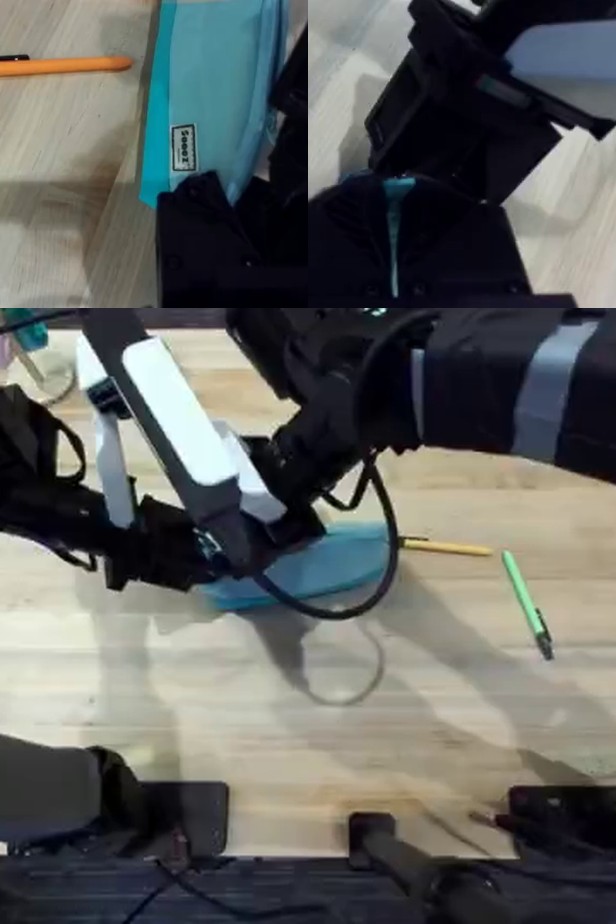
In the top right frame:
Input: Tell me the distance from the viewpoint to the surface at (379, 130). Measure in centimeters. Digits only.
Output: 19.5
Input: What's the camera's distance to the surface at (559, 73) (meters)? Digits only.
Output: 0.151
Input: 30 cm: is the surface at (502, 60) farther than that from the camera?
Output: No
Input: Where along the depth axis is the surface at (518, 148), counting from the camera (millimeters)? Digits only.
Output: 212
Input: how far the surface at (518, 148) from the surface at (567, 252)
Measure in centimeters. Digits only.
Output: 20.5
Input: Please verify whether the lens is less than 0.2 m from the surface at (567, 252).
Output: No
